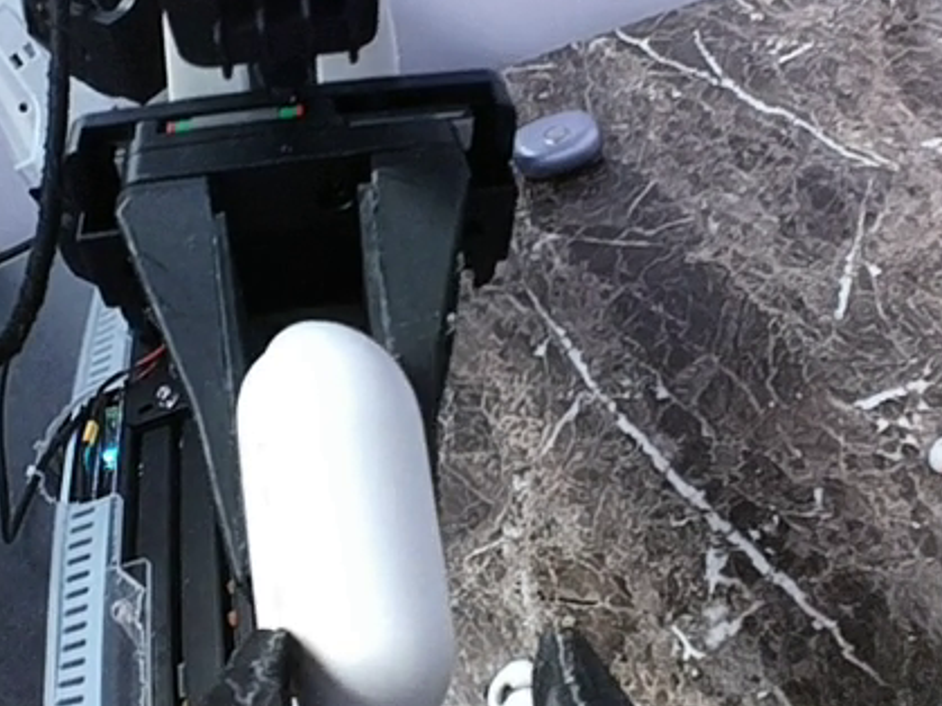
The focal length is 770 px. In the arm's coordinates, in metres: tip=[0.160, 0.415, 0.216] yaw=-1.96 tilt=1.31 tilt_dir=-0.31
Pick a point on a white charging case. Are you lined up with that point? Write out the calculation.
White charging case: at (345, 520)
Where the gripper would land if lowered vertically: (431, 684)
Offset right in the picture ≈ -0.009 m
Offset up in the picture ≈ 0.021 m
Picture right, in the arm's axes = (cos(yaw), sin(yaw)) = (cos(-1.96), sin(-1.96)) = (-0.379, -0.925)
Picture up, in the arm's axes = (-sin(yaw), cos(yaw)) = (0.925, -0.379)
Move = offset right × picture right + offset up × picture up = -0.009 × (-0.379, -0.925) + 0.021 × (0.925, -0.379) = (0.023, 0.000) m
Goal = tip + move = (0.160, 0.415) + (0.023, 0.000) = (0.183, 0.415) m
Distance to move = √(0.023² + 0.000²) = 0.023 m
Lined up (within 0.02 m)? 0.023 ≥ 0.02, so no
